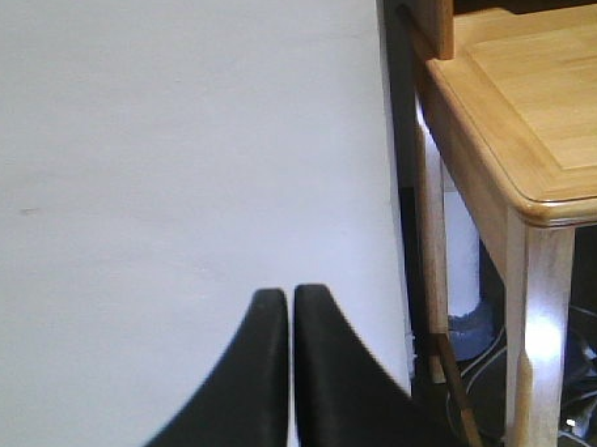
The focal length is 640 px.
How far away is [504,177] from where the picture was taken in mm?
525

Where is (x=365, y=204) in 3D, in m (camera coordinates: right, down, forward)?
(0.085, -0.024, 0.826)

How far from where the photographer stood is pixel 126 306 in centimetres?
89.7

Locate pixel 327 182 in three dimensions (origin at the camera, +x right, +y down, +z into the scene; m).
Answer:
(0.037, -0.051, 0.805)

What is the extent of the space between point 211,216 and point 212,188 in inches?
1.60

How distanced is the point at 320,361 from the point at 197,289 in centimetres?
81.1

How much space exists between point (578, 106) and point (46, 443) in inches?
35.13

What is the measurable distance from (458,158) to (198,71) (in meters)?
0.299

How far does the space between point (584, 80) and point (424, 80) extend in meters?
0.195

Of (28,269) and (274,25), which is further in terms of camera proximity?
(28,269)

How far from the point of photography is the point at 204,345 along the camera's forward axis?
0.944 metres

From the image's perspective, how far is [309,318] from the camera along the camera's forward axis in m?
0.105

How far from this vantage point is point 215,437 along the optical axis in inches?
2.91

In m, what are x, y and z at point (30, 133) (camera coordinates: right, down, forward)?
(-0.310, -0.104, 0.748)

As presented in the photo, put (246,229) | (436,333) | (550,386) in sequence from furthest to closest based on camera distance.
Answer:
(436,333)
(246,229)
(550,386)

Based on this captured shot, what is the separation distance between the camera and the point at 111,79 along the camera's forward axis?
71.6cm

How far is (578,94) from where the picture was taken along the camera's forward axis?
0.610 m

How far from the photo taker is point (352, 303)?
3.002 ft

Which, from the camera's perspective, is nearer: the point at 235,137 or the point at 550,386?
the point at 550,386

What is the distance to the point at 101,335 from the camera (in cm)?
92.1

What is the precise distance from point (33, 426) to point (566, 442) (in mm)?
884

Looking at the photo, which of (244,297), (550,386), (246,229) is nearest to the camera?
(550,386)

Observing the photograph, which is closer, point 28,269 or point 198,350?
point 28,269
